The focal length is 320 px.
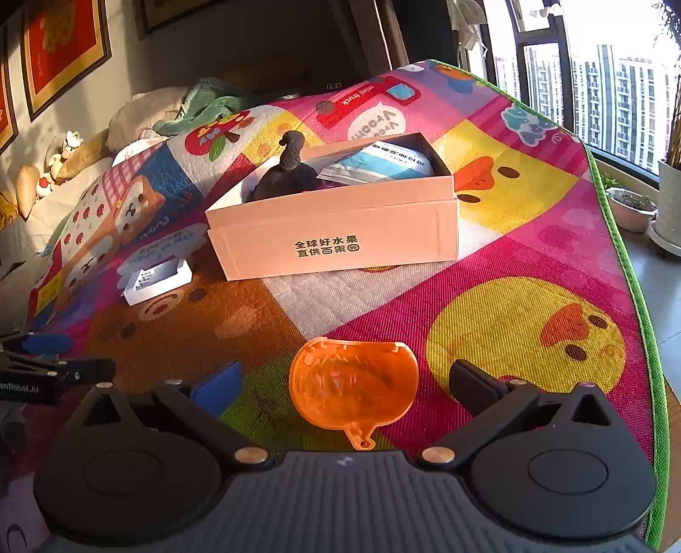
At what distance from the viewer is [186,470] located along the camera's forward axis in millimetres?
46

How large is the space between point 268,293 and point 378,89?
380 mm

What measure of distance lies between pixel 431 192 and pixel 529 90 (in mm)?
3240

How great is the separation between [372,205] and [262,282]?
0.372 ft

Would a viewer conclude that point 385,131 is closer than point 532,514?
No

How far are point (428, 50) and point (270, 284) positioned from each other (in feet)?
3.23

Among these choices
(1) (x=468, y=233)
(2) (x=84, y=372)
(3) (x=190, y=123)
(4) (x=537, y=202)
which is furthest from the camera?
(3) (x=190, y=123)

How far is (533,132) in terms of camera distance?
14.86 inches

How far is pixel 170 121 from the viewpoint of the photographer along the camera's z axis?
0.81m

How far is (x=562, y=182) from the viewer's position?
1.034ft

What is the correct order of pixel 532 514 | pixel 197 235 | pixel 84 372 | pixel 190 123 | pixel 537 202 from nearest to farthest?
pixel 532 514 → pixel 84 372 → pixel 537 202 → pixel 197 235 → pixel 190 123

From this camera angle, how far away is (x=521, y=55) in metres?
2.07

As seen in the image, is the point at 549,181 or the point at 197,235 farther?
the point at 197,235

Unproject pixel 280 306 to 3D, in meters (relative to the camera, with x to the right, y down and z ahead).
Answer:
(-0.046, 0.014, 0.232)

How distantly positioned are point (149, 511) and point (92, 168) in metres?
1.54

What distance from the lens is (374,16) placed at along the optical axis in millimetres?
544

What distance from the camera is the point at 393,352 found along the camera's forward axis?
0.12 metres

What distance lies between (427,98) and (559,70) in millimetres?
2608

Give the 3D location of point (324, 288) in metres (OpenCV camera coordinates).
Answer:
(-0.014, 0.001, 0.243)

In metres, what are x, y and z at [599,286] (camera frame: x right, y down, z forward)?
(0.190, 0.000, 0.179)

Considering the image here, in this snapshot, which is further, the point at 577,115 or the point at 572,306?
the point at 577,115

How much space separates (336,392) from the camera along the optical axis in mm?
122

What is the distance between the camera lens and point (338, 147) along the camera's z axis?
38.0 cm
